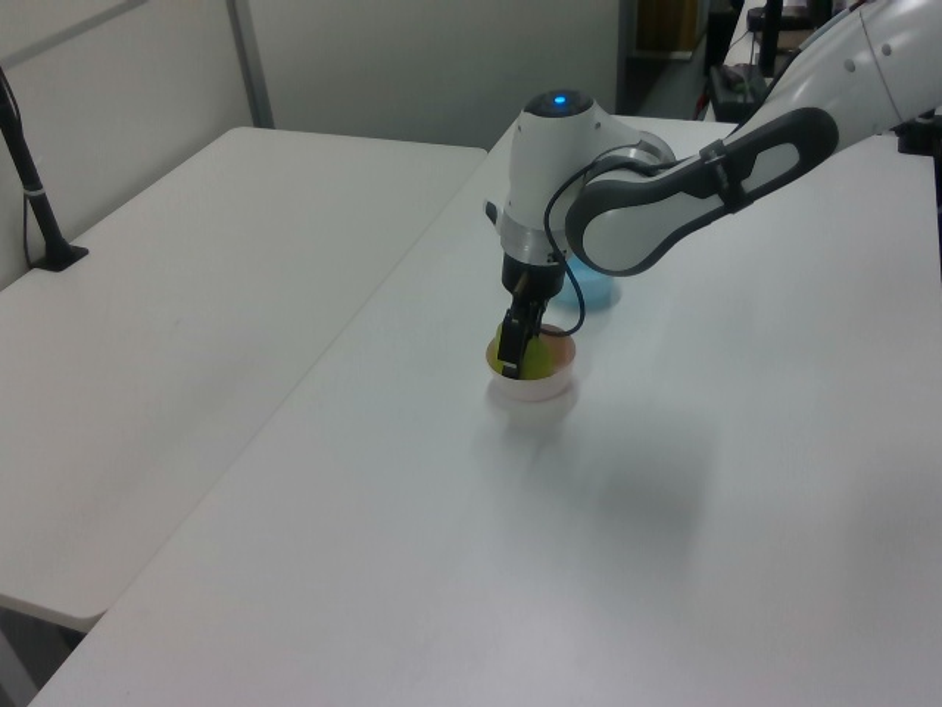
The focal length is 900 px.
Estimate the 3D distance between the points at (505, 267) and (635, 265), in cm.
20.4
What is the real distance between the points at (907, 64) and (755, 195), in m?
0.16
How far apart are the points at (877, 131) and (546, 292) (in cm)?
38.1
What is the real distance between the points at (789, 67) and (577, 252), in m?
0.26
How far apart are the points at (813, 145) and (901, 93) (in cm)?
8.3
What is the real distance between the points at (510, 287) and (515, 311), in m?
0.03
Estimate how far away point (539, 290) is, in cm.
103.0
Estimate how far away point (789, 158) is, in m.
0.80
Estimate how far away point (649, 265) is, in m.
0.88
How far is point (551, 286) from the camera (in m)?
1.03
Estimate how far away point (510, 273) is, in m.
1.03
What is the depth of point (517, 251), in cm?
99.7
